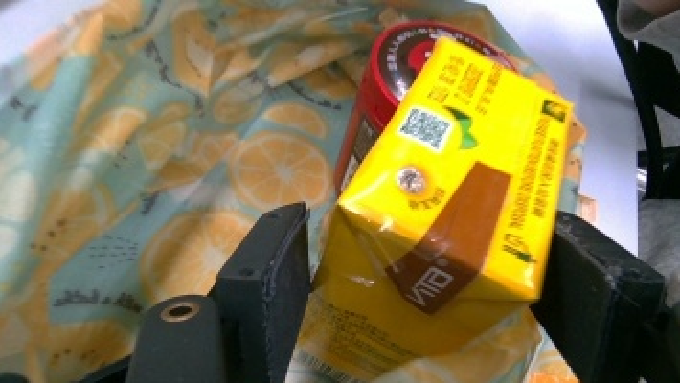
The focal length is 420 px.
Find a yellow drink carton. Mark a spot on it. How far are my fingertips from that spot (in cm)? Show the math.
Where the fingertips would meet: pixel (412, 237), depth ≈ 11.2 cm
Yellow drink carton: pixel (430, 270), depth ≈ 8.0 cm
Forward = object depth - fingertip depth = 8.0 - 11.2 = -3.2 cm
Right of the fingertips ≈ 0.1 cm
Down from the fingertips ≈ 0.6 cm
Total distance = √(forward² + right² + down²) = √((-3.2)² + 0.1² + 0.6²) = 3.3 cm
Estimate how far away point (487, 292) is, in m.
0.078
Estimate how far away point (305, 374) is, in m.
0.160
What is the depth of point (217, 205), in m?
0.185
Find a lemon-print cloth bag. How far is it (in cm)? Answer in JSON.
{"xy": [159, 123], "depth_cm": 13.9}
